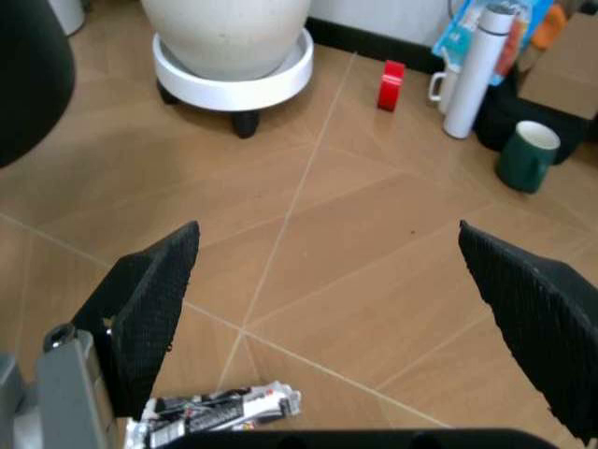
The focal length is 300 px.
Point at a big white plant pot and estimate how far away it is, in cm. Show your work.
Location: (225, 39)
Edge pixels: (162, 40), (296, 40)
Apparent span = 296 − 162 = 134 px
Real span ≈ 28.9 cm
Depth = focal length × real span ÷ apparent span = 300 × 28.9 ÷ 134 = 64.7 cm
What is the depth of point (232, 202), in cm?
60.2
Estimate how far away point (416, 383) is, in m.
0.428
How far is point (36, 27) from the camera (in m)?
0.321
